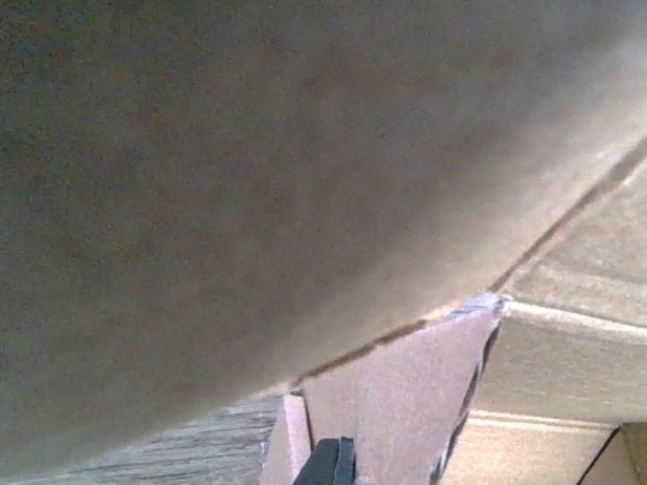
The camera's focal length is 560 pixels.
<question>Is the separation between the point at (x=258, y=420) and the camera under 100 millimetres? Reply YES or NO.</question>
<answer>NO.</answer>
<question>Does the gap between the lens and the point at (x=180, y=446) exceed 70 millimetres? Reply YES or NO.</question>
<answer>YES.</answer>
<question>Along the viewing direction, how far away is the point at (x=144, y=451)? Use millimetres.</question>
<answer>About 168 millimetres.</answer>
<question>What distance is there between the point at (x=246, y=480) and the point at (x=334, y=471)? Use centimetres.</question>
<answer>About 10.9 centimetres.</answer>
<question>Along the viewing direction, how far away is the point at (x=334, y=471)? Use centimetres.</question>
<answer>About 7.6 centimetres.</answer>
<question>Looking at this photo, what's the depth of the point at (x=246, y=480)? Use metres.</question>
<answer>About 0.172 metres.</answer>
